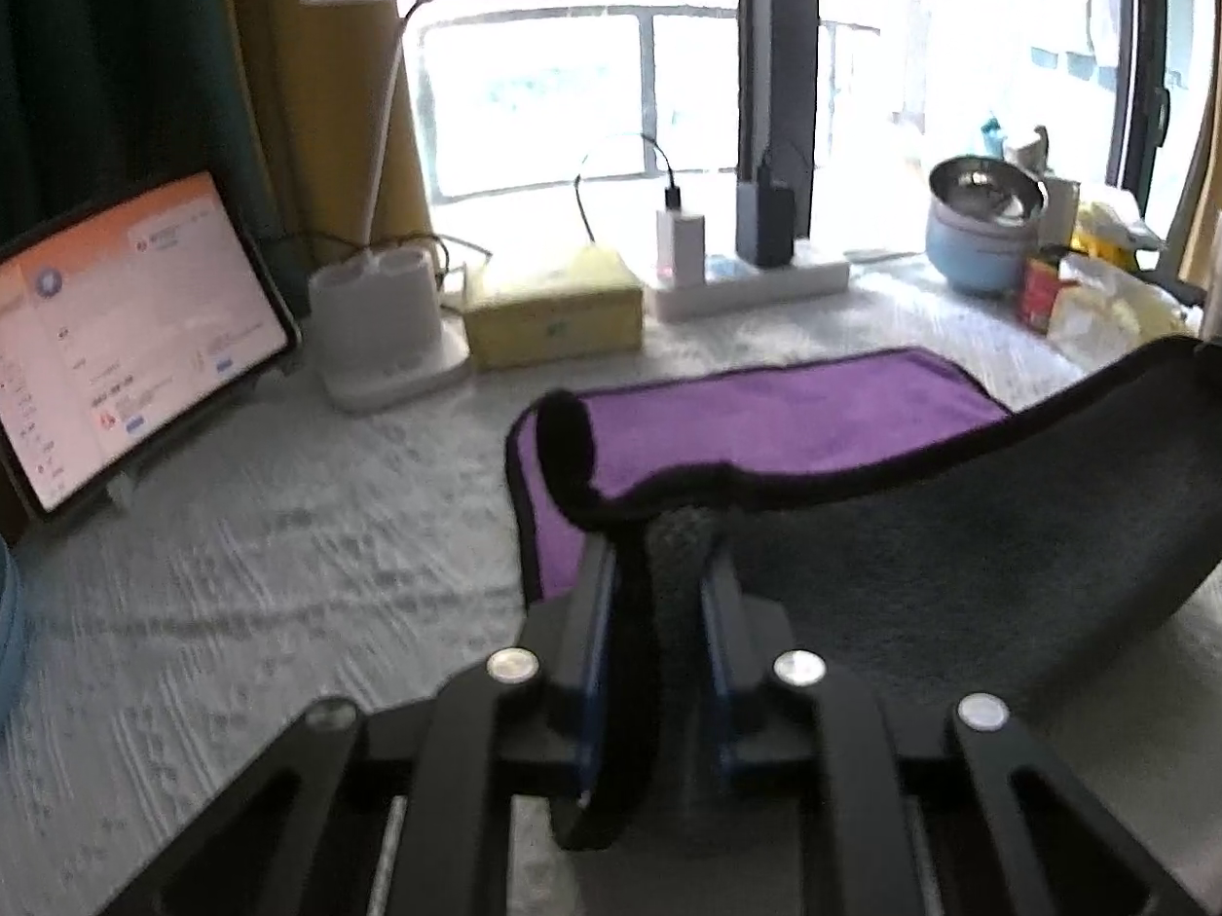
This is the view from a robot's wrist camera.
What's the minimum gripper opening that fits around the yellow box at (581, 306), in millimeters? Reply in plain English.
Width-wise, the yellow box at (581, 306) comes in at 65 mm.
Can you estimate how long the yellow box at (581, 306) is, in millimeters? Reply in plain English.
The longest measurement of the yellow box at (581, 306) is around 119 mm.
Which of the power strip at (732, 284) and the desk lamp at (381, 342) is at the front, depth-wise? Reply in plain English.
Of the power strip at (732, 284) and the desk lamp at (381, 342), the one in front from the camera's view is the desk lamp.
